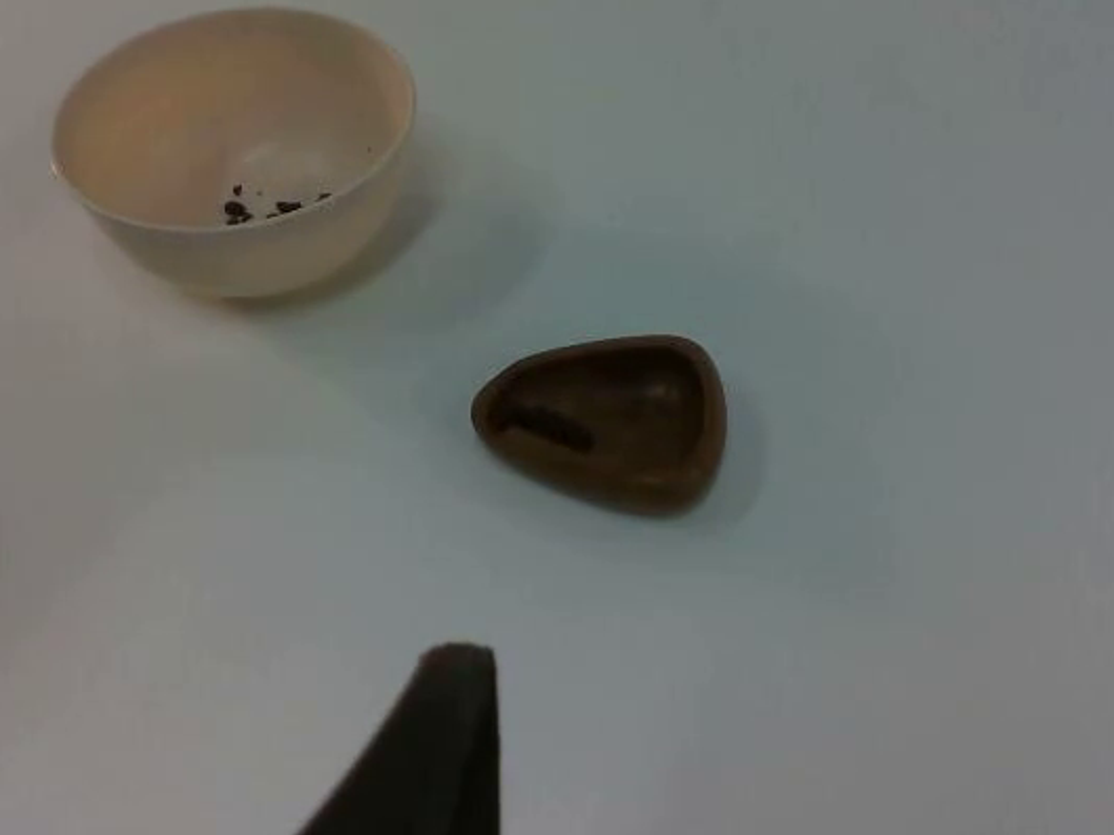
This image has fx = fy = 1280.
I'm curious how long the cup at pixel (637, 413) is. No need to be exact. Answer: Roughly 9 cm.
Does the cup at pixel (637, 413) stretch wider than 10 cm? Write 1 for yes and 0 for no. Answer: 0
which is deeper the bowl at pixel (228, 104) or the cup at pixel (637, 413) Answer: That's the bowl.
